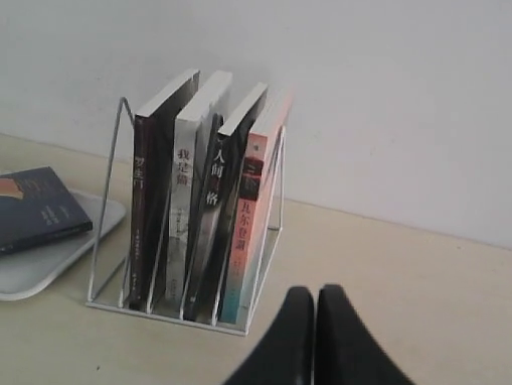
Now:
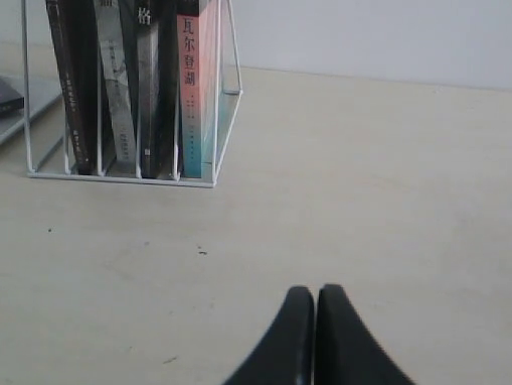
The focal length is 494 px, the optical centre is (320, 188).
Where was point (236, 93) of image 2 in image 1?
[277, 229]
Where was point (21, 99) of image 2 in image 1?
[90, 222]
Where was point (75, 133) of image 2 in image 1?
[134, 275]
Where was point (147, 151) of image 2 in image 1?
[192, 299]
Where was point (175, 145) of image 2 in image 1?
[218, 294]
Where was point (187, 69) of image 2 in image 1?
[240, 237]
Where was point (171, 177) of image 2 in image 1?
[209, 321]
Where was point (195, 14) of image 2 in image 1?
[254, 199]
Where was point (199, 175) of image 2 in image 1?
[234, 321]
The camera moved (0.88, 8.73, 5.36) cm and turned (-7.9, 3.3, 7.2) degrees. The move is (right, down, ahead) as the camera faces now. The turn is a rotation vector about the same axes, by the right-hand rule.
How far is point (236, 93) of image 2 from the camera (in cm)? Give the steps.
Same point in image 1: (277, 229)
Lens distortion: small
With the camera's turn undone = (277, 229) rotated by (7.9, -3.3, -7.2) degrees = (250, 168)
Disparity in y = 168 − 93 = 75 px
Pixels from centre = 168 − 188 = -20 px
Depth = (focal length × move down − pixels from centre × move ahead) / disparity = (494 × 8.73 − (-20) × 5.36) / 75 = (4312.62 − (-107.2)) / 75 = 4419.82 / 75 = 58.9 cm
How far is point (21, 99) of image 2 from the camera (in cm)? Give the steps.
Same point in image 1: (90, 222)
Lens distortion: small
With the camera's turn undone = (90, 222) rotated by (7.9, -3.3, -7.2) degrees = (57, 185)
Disparity in y = 185 − 99 = 86 px
Pixels from centre = 185 − 188 = -3 px
Depth = (focal length × move down − pixels from centre × move ahead) / disparity = (494 × 8.73 − (-3) × 5.36) / 86 = (4312.62 − (-16.08)) / 86 = 4328.7 / 86 = 50.3 cm
